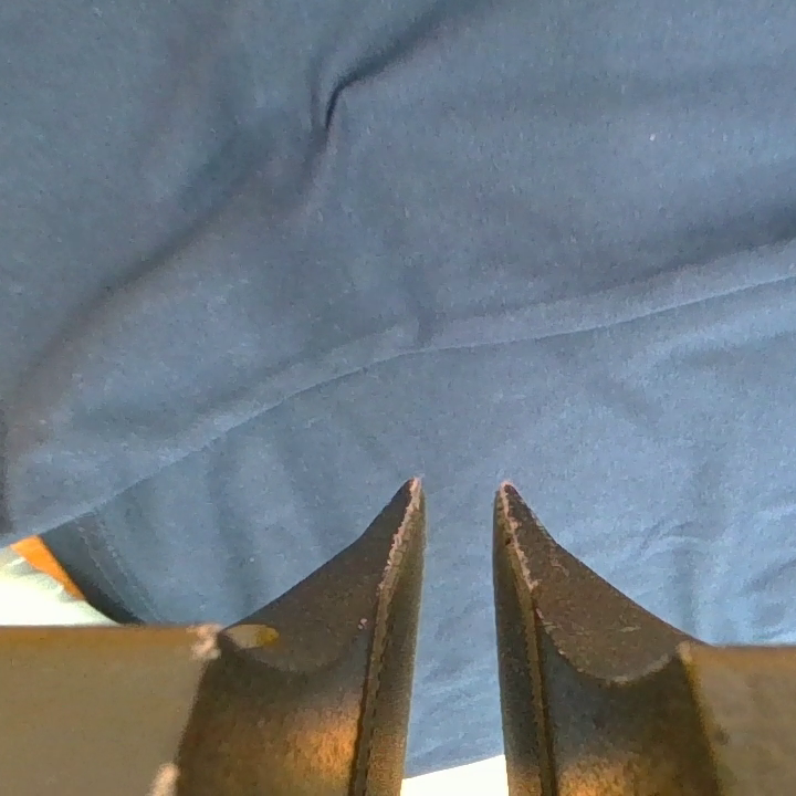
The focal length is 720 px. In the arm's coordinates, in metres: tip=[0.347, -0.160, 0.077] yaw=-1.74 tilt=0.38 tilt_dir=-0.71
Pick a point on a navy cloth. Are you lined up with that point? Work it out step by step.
Navy cloth: pixel (694, 261)
Where the gripper would land: (413, 351)
Gap right in the image: about 0.081 m
Gap up in the image: about 0.022 m
Image right, in the arm's axes = (cos(yaw), sin(yaw)) = (cos(-1.74), sin(-1.74)) = (-0.168, -0.986)
Image up, in the arm's axes = (-sin(yaw), cos(yaw)) = (0.986, -0.168)
Move = gap right * image right + gap up * image up = 0.081 * (-0.168, -0.986) + 0.022 * (0.986, -0.168) = (0.008, -0.084) m
Goal = tip + move = (0.347, -0.160) + (0.008, -0.084) = (0.355, -0.244) m
Distance to move = sqrt(0.008^2 + (-0.084)^2) = 0.084 m
Lined up (within 0.02 m)? 0.084 >= 0.02, so no
